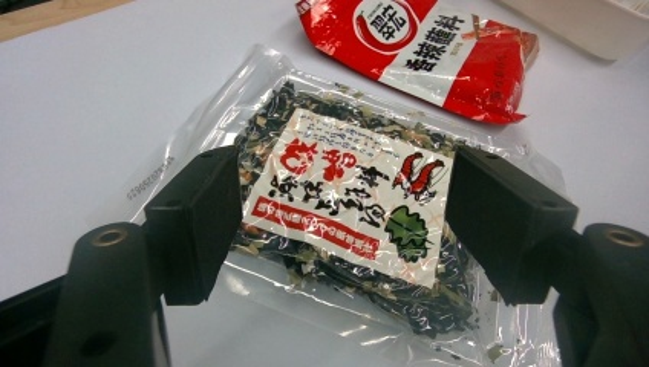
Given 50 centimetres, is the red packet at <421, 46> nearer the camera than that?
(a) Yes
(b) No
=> a
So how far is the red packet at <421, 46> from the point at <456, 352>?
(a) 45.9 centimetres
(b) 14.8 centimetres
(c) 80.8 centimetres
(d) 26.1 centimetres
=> d
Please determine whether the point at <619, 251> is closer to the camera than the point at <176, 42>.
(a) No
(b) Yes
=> b
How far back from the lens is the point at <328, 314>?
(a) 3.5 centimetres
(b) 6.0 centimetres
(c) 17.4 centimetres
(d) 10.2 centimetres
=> c
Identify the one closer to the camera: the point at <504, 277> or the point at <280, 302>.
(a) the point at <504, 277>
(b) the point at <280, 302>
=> a
